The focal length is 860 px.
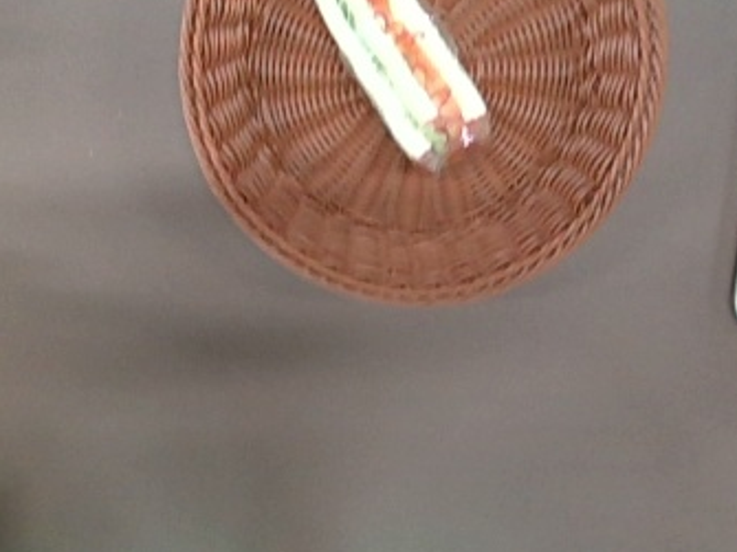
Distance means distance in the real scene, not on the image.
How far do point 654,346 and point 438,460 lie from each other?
0.186 m

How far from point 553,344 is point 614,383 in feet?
0.192

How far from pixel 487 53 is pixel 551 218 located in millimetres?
115

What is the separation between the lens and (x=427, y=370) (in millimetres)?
646

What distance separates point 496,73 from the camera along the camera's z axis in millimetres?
563

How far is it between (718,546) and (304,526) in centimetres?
34.0

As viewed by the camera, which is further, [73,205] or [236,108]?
[73,205]

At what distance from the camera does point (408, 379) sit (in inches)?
25.53

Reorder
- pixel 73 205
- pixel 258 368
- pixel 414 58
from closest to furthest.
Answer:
pixel 414 58, pixel 73 205, pixel 258 368

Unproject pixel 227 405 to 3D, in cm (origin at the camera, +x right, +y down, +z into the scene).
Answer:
(-10.9, 10.1, 65.8)

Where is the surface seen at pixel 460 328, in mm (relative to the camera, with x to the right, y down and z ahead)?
(68, 40, 635)

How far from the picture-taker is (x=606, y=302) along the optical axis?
626mm

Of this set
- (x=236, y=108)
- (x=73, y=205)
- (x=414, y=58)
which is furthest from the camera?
(x=73, y=205)

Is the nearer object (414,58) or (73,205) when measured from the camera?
(414,58)

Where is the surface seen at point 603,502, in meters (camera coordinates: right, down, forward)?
(0.189, 0.183, 0.681)

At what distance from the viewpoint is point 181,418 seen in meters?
0.661

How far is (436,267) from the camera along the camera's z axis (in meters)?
0.579

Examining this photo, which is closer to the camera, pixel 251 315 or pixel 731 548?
pixel 251 315

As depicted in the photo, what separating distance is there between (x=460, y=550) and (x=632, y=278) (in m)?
0.265

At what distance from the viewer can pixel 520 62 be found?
55.9 centimetres

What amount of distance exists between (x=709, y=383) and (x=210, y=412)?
38.3 cm

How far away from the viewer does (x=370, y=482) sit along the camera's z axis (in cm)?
67.8

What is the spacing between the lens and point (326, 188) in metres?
0.588
